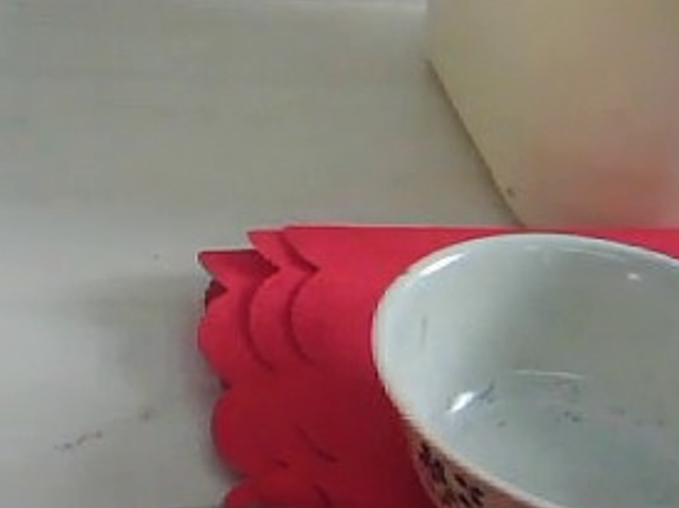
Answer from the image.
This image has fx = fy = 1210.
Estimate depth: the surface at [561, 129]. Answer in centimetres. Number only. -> 45.8
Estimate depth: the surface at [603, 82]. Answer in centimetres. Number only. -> 43.6
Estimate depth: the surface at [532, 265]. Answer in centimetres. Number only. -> 37.5
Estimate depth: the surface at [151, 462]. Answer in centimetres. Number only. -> 36.8
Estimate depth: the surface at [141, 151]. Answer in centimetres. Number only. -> 52.4
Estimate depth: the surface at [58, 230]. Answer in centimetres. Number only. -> 46.8
